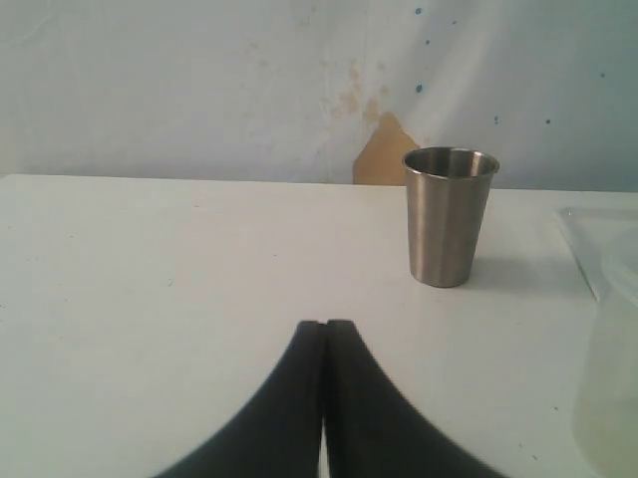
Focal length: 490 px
Estimate the distance that separates the surface at (254, 352) and the surface at (592, 108). I need it in centimetres. Answer: 57.6 centimeters
the surface at (592, 108) further from lens than the surface at (152, 249)
True or false? Answer: true
In the actual world, the surface at (122, 358) is how far from the surface at (152, 249) in centimetres? Answer: 17.5 centimeters
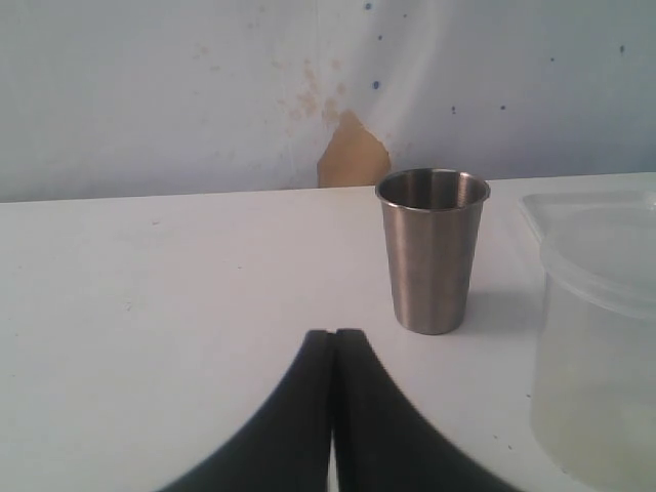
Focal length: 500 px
Estimate the distance that separates the surface at (515, 180) and the surface at (230, 394). I need it in centimetres. Answer: 52.5 centimeters
the surface at (515, 180) further from lens than the surface at (379, 299)
True or false? Answer: true
In the actual world, the surface at (323, 59) is how far from the surface at (379, 299) in centimetres? Answer: 36.7 centimeters
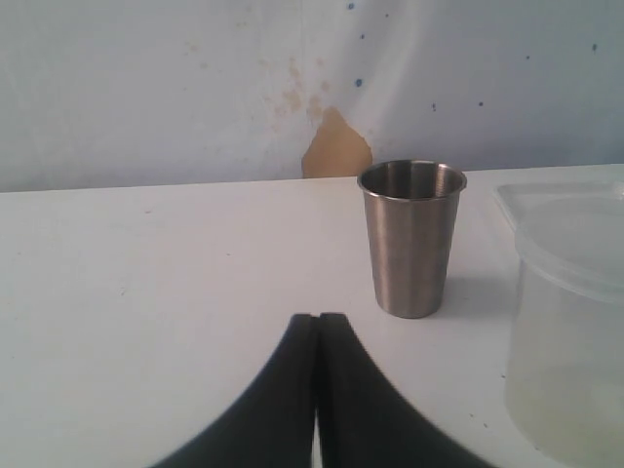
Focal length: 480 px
Estimate the distance that separates the surface at (597, 133) and the surface at (509, 253). I need it in centimetres. Answer: 35.5 centimeters
the surface at (509, 253) further from lens than the surface at (336, 414)
True or false? Answer: true
In the actual world, the surface at (336, 414) is how far from the surface at (579, 211) in centimetres? Answer: 24.2 centimeters
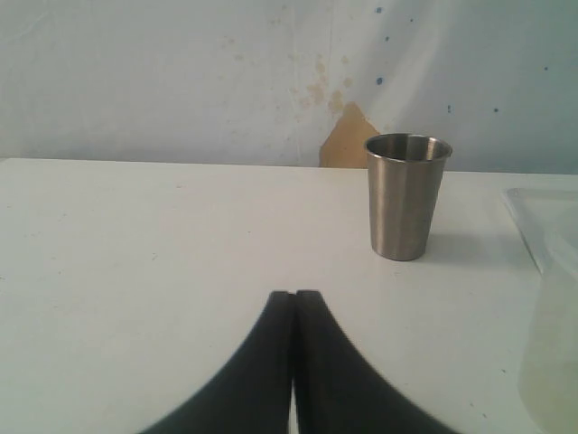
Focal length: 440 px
Estimate the distance that separates the surface at (280, 387) and the surface at (51, 339). I need it in centimetres. Answer: 36.9 centimeters
the surface at (272, 54) further from lens than the surface at (351, 382)
True or false? Answer: true
In the actual world, the surface at (285, 339) is how far from the surface at (351, 382) in centimetres? Answer: 1.9 centimeters
